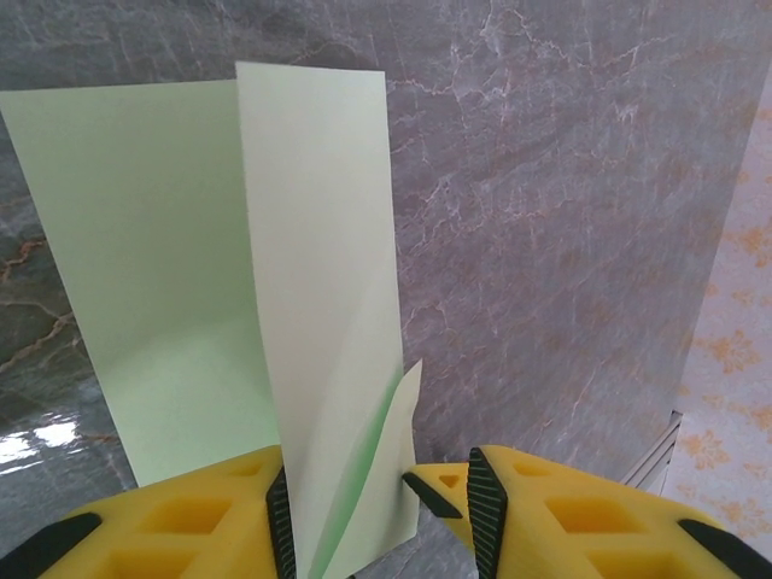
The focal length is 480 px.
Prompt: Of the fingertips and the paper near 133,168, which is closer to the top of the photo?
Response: the paper near 133,168

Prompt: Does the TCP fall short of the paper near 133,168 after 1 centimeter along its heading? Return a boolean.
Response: true

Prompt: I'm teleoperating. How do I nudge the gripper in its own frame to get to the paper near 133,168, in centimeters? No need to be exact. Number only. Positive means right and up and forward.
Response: -5, 5, 3

